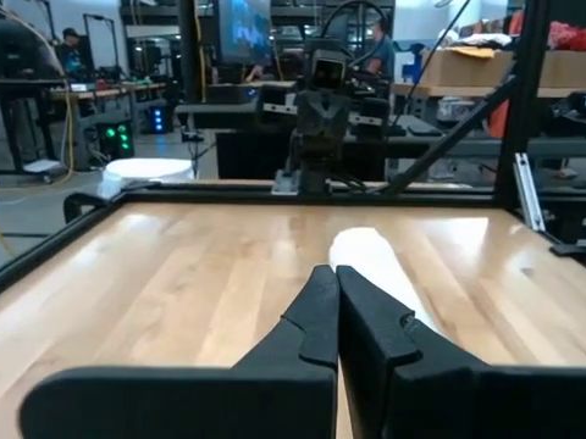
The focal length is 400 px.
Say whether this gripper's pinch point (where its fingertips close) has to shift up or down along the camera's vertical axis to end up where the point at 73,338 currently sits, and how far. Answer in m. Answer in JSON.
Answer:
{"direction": "down", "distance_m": 0.091}

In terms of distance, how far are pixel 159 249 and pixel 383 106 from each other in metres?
0.379

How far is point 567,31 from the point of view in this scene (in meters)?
2.228

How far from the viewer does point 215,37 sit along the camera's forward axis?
1.115 meters

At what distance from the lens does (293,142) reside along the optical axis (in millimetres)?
745

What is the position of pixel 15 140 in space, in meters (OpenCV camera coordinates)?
(-2.804, -0.796, 4.011)

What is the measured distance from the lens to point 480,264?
0.504m

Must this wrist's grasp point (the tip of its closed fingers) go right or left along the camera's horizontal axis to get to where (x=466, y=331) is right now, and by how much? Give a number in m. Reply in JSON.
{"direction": "right", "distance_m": 0.156}

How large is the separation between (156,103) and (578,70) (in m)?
4.374

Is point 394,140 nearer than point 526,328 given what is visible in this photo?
No

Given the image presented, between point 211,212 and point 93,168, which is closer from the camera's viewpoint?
point 211,212

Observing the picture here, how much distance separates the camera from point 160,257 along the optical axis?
1.744 feet

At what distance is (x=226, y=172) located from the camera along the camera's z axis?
4.577ft

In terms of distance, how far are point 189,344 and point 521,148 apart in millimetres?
640

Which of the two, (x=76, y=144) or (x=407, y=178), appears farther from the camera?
(x=76, y=144)

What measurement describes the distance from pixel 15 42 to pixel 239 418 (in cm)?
504.2

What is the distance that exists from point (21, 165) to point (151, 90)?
1706mm

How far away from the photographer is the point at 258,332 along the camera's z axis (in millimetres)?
378

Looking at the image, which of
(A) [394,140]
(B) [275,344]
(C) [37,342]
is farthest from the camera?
(A) [394,140]

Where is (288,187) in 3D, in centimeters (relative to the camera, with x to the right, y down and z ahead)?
(-0.8, -6.4, 78.1)

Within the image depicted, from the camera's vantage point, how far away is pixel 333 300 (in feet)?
0.274

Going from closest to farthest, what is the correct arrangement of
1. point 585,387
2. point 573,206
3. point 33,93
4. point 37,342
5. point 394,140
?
point 585,387
point 37,342
point 573,206
point 394,140
point 33,93

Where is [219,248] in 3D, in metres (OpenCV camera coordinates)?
(-0.104, 0.041, 0.561)

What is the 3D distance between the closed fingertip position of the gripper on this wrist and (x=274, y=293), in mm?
344

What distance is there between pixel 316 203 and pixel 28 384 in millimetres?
521

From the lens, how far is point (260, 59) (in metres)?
1.284

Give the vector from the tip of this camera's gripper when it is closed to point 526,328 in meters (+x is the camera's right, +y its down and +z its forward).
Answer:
(0.216, 0.086, 0.268)
